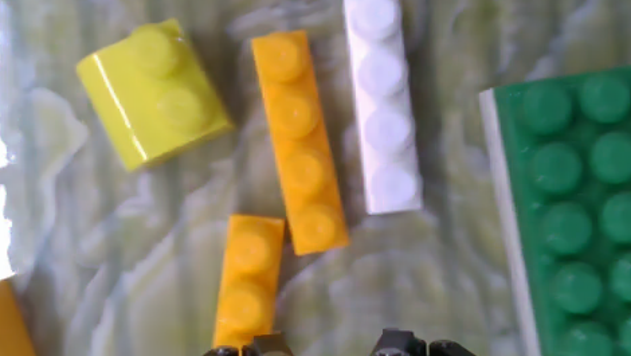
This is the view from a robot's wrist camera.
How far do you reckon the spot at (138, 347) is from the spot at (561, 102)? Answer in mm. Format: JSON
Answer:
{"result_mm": 277}
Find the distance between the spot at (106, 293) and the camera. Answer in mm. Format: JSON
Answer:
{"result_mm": 369}
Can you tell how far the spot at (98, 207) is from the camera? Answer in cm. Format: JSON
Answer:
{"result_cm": 36.8}
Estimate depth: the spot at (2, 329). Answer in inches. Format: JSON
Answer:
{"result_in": 13.6}
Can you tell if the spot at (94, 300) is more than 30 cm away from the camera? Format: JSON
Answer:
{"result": true}
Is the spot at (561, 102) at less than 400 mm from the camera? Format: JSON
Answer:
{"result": true}
